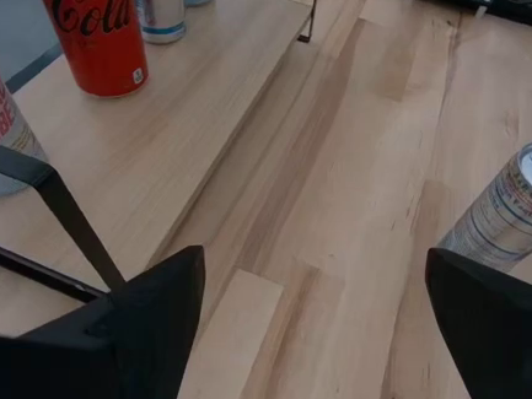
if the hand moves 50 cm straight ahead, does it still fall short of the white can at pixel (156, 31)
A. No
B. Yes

A

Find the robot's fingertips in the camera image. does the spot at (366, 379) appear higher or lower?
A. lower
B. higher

A

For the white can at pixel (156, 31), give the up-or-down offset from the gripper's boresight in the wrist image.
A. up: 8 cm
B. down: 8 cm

A

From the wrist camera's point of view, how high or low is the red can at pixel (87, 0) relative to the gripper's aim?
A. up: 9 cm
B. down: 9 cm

A

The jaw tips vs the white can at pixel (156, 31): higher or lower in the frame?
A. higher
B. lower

B

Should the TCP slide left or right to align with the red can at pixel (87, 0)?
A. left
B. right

A

